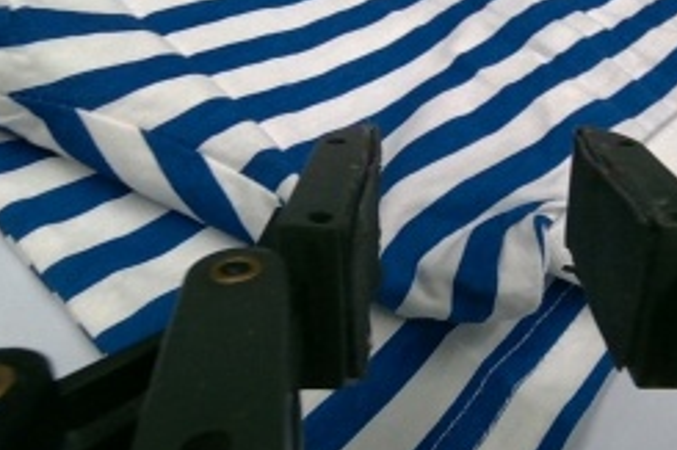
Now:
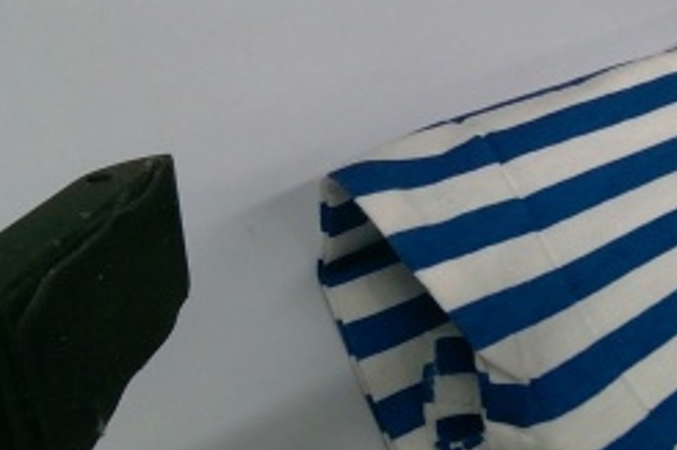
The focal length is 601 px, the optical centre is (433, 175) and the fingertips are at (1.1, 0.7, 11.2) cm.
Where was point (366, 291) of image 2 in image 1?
out of view
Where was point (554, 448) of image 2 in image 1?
[50, 63]
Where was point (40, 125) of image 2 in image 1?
out of view
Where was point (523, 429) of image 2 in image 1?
[12, 48]
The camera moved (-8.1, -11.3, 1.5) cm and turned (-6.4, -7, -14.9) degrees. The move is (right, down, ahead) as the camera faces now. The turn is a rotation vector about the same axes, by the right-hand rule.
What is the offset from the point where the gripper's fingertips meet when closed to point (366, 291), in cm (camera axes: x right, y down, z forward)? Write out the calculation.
In image 1: out of view, so can't triangulate
Depth by eye ≈ 14.8 cm
Right of the camera = (x − centre x) × depth / focal length = (366 − 433) × 14.8 / 601 = -1.6 cm
Down from the camera = (y − centre y) × depth / focal length = (291 − 175) × 14.8 / 601 = 2.9 cm
Offset = (right, down, depth) − fingertips = (-1.6, 2.9, 14.8) − (1.1, 0.7, 11.2) = (-2.7, 2.2, 3.6) cm
Between the fingers? no
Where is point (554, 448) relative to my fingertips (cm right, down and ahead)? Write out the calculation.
In image 1: (50, 63)
Lens distortion: small
With the camera's turn undone = (50, 63) rotated by (6.4, 7, 14.9) degrees = (182, -82)
Disparity in y = -82 − 448 = -530 px
Pixels from centre = -82 − 175 = -257 px
Depth = (focal length × move down − pixels from centre × move ahead) / disparity = (601 × (-11.3) − (-257) × 1.5) / (-530) = (-6791.3 − (-385.5)) / (-530) = -6405.8 / (-530) = 12.1 cm
Right of the camera = (x − centre x) × depth / focal length = (554 − 433) × 12.1 / 601 = 2.4 cm
Down from the camera = (y − centre y) × depth / focal length = (448 − 175) × 12.1 / 601 = 5.5 cm
Offset = (right, down, depth) − fingertips = (2.4, 5.5, 12.1) − (1.1, 0.7, 11.2) = (1.3, 4.8, 0.9) cm
Between the fingers? no
